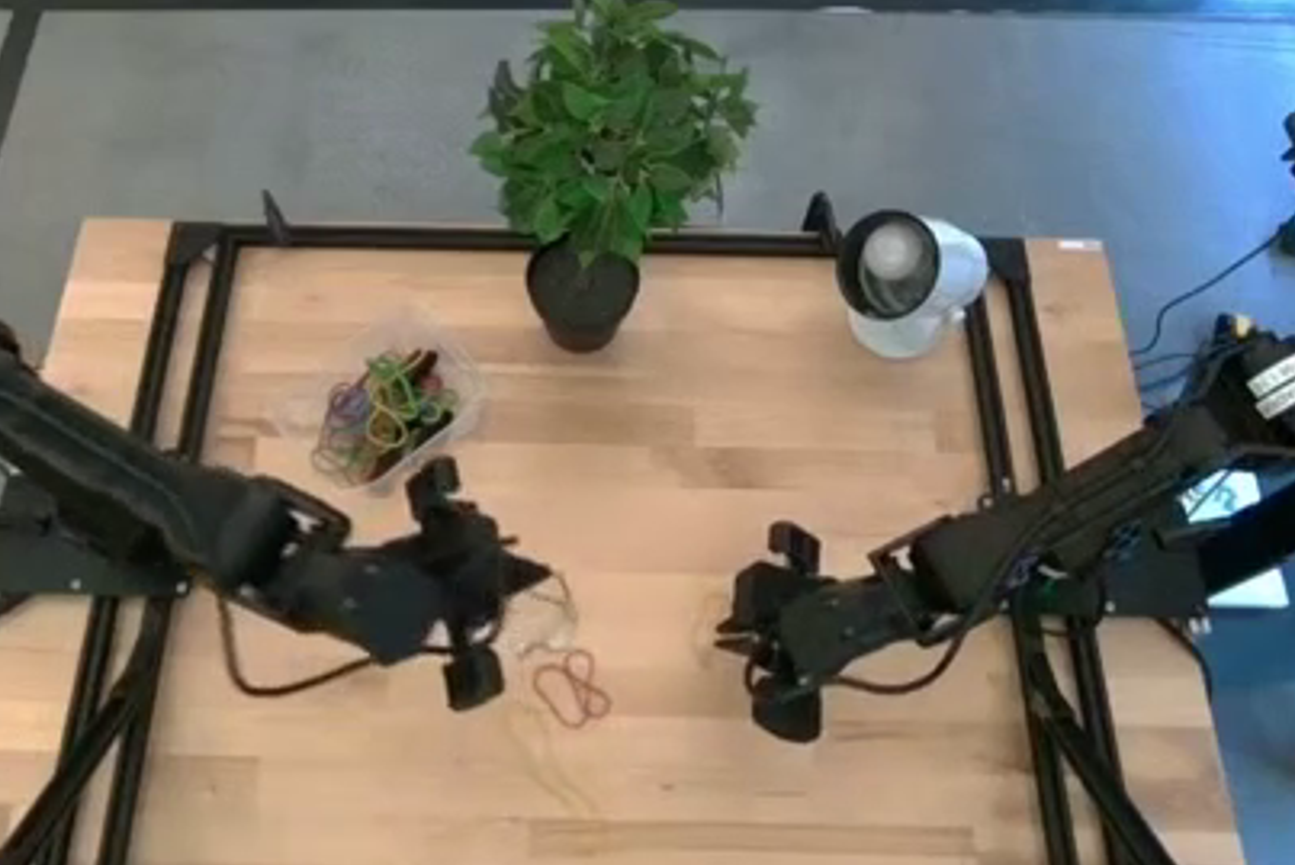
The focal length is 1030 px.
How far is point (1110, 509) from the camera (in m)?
0.700
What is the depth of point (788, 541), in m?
0.907
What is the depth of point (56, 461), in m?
0.639
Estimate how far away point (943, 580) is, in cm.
76.2
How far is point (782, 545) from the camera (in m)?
0.906
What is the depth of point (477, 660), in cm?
71.1
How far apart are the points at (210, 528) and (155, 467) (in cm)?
5.4
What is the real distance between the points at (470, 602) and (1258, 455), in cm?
53.7
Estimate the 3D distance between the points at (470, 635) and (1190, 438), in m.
0.506
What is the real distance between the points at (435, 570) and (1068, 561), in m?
0.574
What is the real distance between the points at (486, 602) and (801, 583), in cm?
27.6
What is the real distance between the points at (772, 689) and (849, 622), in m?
0.133
